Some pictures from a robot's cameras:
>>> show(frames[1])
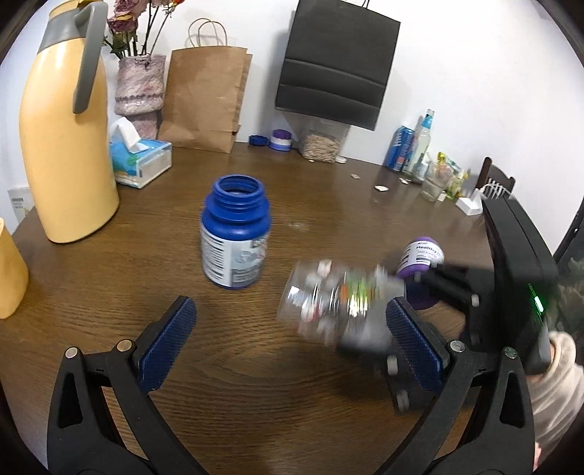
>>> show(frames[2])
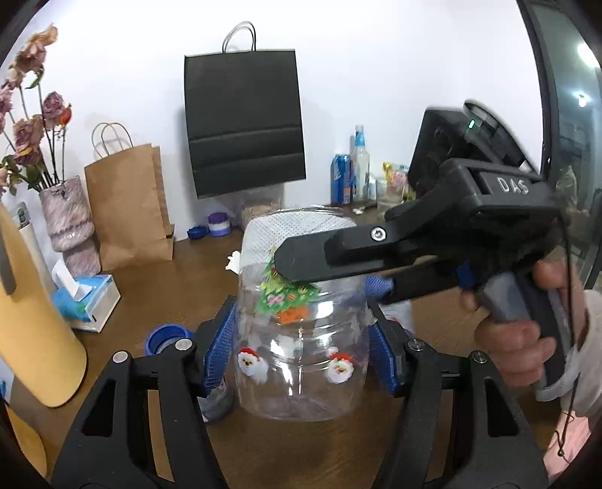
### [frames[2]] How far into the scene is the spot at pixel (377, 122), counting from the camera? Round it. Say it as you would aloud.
Seventy-four centimetres

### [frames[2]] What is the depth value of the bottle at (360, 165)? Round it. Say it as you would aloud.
Seventy-two centimetres

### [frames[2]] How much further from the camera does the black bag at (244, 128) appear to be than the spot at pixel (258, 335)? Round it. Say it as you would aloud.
Thirty-five centimetres

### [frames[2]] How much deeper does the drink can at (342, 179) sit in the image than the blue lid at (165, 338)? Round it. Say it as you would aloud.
Fifty-six centimetres

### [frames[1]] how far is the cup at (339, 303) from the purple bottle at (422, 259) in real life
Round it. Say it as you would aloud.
Thirteen centimetres

